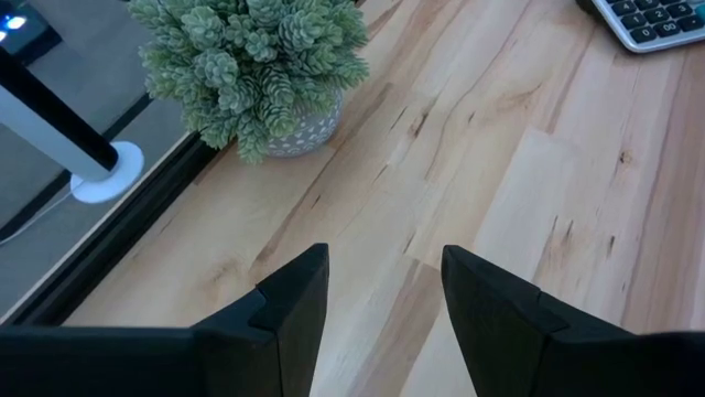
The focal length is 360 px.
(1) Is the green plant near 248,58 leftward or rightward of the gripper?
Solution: left
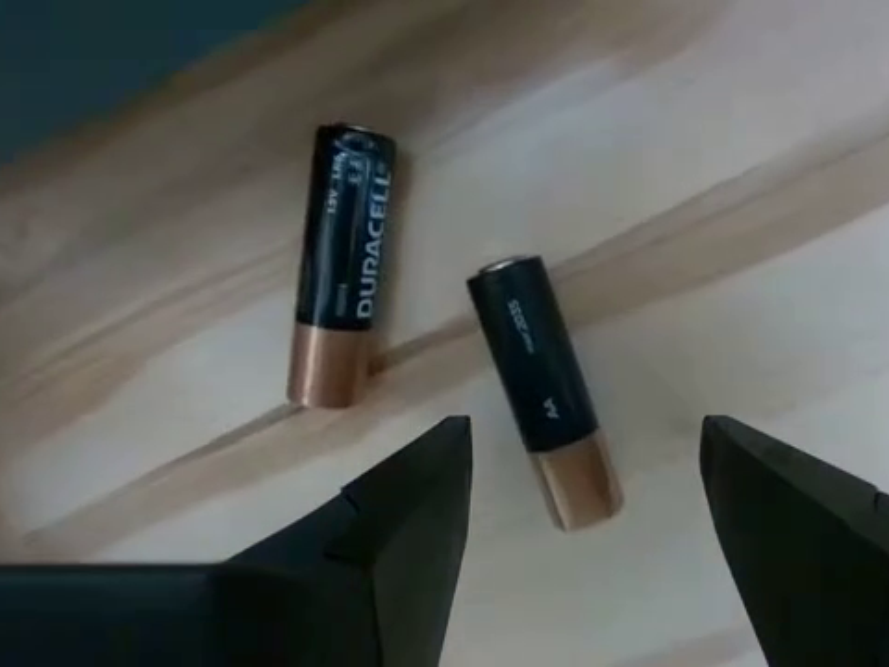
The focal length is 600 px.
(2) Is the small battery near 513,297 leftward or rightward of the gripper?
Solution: left
